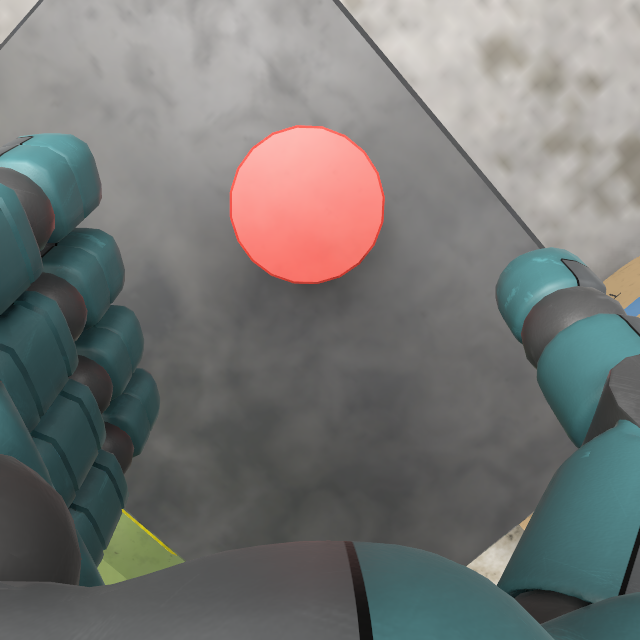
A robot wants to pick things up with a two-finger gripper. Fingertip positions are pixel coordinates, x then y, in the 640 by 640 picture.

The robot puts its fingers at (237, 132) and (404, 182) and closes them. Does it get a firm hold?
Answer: Yes

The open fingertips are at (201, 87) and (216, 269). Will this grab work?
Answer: No

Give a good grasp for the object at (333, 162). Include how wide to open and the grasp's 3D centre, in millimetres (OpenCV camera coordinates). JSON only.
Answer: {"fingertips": [[229, 243], [388, 170]], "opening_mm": 90, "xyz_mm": [-6, -58, 268]}

